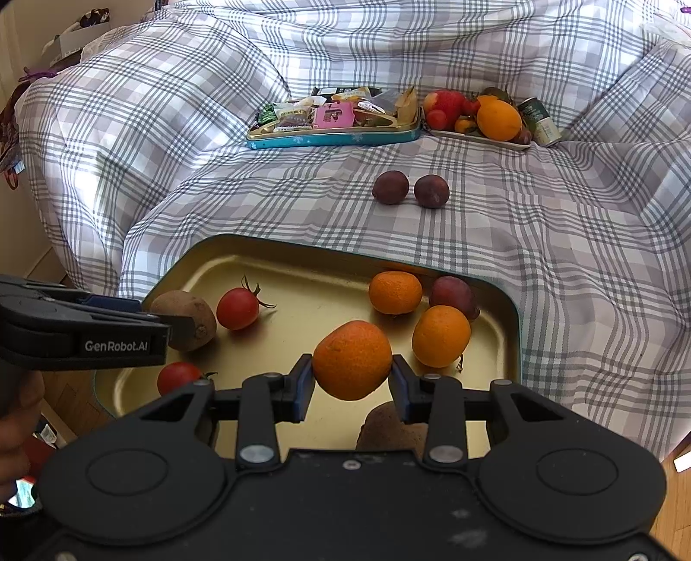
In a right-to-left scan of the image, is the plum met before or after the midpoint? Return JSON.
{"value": "before"}
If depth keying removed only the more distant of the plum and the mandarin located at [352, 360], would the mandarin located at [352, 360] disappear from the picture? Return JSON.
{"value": "no"}
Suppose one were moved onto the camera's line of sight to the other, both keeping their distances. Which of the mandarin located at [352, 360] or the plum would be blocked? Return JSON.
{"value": "the plum"}
